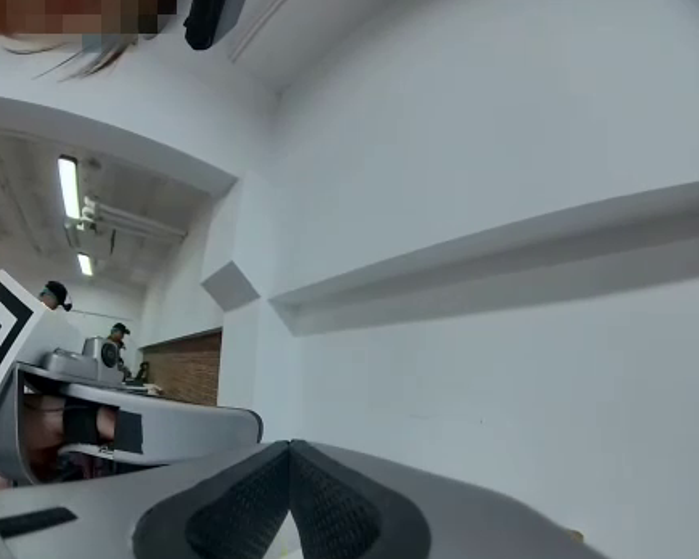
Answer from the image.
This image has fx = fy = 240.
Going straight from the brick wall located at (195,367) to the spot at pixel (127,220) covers 2.18 m.
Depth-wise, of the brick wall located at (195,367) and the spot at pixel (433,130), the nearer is the spot at pixel (433,130).
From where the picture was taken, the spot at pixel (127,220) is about 2.31 m away.
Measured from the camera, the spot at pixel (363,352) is 0.85 m away.
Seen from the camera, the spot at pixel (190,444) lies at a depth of 0.08 m.
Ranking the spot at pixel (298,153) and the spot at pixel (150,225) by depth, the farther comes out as the spot at pixel (150,225).
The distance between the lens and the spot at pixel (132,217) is 2.31 m.
